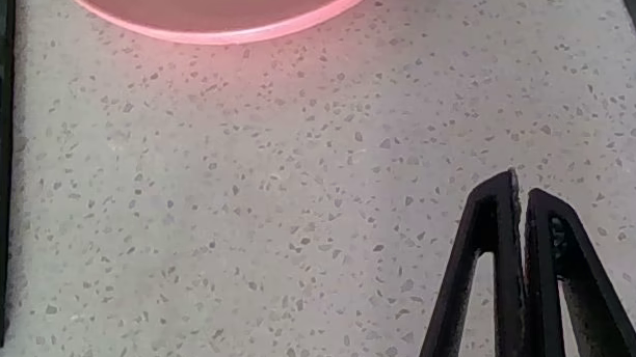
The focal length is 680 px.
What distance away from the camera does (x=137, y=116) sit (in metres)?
0.324

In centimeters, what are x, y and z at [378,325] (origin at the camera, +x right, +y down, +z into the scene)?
(2.4, 5.7, 26.0)

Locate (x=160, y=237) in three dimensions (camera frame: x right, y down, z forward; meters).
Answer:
(-0.063, 0.025, 0.295)

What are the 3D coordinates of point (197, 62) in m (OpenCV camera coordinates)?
(-0.053, -0.053, 0.332)

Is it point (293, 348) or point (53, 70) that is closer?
point (293, 348)

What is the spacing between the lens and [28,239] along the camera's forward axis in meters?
0.310

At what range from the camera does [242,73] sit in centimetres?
32.5

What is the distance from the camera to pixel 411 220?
27.5cm

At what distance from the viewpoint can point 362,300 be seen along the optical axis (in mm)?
265

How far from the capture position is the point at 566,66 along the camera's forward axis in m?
0.293

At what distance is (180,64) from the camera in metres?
0.333

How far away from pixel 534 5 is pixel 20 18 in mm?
250

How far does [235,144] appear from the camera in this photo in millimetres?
308

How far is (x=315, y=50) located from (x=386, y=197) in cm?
8.3

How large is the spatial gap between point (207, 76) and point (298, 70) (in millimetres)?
42

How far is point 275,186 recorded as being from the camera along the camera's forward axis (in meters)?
0.294

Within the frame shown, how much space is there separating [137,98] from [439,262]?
0.518ft

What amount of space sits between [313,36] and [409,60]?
0.048m

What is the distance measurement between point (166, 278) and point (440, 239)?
0.112 metres
